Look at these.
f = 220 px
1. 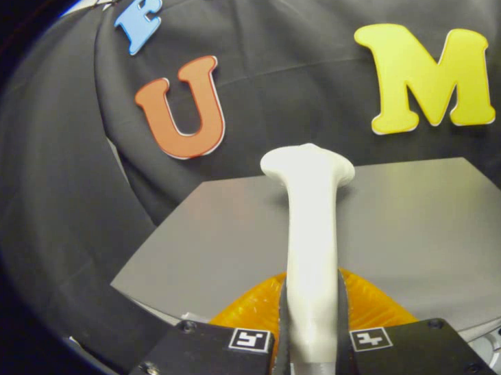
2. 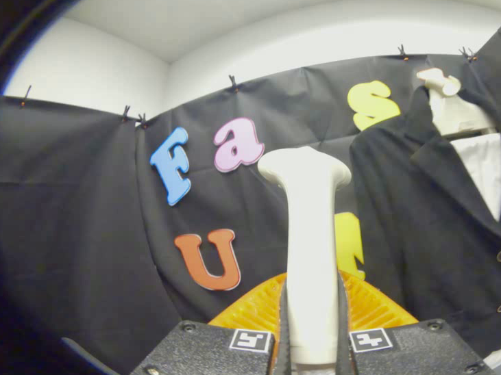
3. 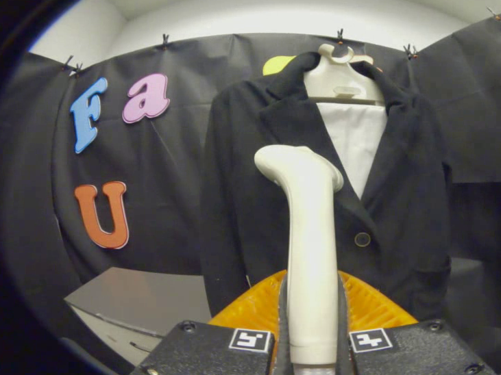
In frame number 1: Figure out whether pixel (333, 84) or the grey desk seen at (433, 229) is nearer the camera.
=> The grey desk seen at (433, 229).
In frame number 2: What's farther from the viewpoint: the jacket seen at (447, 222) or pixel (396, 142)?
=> Pixel (396, 142).
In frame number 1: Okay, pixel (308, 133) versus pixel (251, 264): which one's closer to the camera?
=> Pixel (251, 264).
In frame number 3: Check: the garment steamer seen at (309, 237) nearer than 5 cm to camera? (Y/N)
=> N.
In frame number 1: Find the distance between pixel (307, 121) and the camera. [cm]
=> 47.5 cm.
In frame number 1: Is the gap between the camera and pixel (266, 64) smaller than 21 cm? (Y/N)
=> N.
